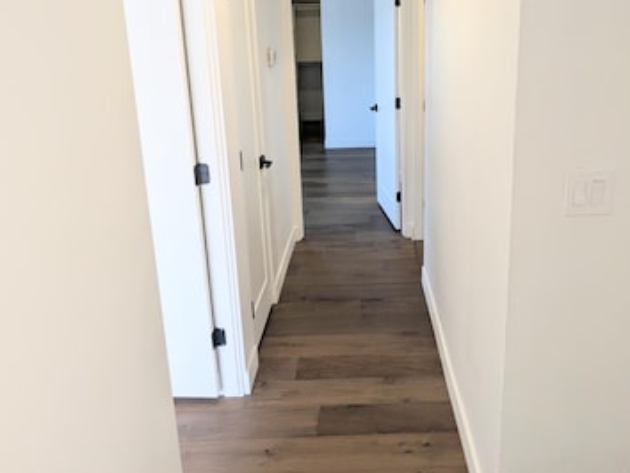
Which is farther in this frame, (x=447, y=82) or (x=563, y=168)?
(x=447, y=82)

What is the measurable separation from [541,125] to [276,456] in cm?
167

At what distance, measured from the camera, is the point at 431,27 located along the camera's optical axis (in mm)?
2832

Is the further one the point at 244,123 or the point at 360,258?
the point at 360,258

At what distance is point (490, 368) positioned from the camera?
1.75 metres

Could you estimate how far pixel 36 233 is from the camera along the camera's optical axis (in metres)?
0.97

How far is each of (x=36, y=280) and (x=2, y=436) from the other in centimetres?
23

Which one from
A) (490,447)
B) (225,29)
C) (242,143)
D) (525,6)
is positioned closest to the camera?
(525,6)

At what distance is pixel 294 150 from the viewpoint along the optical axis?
4275 mm

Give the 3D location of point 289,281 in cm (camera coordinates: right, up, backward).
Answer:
(-16, -28, -373)

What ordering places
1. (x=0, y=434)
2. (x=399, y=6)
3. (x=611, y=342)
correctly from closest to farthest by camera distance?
(x=0, y=434), (x=611, y=342), (x=399, y=6)

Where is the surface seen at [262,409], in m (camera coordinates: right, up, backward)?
(-0.22, -0.75, -2.56)

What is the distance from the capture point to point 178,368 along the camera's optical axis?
2614 millimetres

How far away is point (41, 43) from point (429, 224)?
252 centimetres

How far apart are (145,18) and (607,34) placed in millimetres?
1584

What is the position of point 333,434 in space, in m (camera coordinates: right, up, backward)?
(0.09, -0.80, -2.38)

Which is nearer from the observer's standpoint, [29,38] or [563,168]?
[29,38]

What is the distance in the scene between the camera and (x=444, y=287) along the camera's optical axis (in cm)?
272

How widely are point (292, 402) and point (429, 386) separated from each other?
63cm

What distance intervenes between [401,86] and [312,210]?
157 cm

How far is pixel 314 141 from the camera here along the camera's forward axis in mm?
8003

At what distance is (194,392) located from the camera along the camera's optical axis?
2.65 metres

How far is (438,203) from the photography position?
2826mm
